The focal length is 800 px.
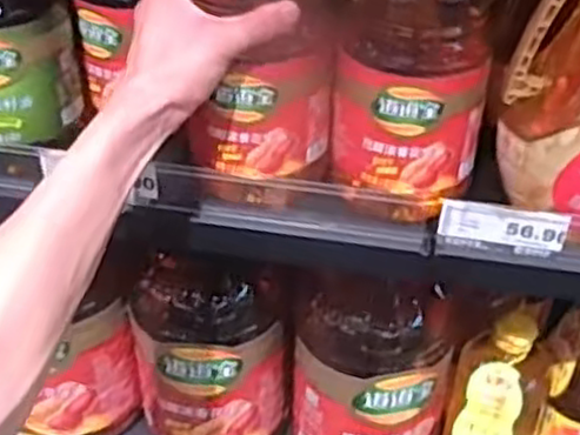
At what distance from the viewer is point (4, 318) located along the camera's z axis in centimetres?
43.6

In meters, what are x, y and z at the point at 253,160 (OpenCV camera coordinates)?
(-0.027, -0.042, 0.594)

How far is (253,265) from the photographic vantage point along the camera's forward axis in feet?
2.583

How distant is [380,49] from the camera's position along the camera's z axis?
553 mm

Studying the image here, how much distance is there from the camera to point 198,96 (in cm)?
53.2

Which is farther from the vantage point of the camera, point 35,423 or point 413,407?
point 35,423

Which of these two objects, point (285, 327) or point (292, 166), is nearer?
point (292, 166)

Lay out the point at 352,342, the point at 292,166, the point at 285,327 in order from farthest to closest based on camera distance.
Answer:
1. the point at 285,327
2. the point at 352,342
3. the point at 292,166

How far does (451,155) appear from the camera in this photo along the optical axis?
0.575 metres

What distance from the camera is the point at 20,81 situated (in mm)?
599

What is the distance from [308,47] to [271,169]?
0.306 feet

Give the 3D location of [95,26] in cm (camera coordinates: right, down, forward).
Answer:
(-14.8, -14.6, 62.5)

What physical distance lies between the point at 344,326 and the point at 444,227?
164mm

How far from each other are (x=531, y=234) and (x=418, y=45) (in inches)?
6.27

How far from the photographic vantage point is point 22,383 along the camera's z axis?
43.8cm

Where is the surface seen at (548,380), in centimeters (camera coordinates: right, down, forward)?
(24.3, 15.3, 74.2)

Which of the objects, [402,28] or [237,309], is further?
[237,309]

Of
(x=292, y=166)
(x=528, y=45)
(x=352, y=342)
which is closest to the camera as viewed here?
(x=528, y=45)

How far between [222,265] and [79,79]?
23.1 cm

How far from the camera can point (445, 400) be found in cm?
78.8

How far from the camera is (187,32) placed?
0.520 meters

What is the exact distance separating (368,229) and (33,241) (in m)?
0.248

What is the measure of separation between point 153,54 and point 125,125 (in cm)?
5.3
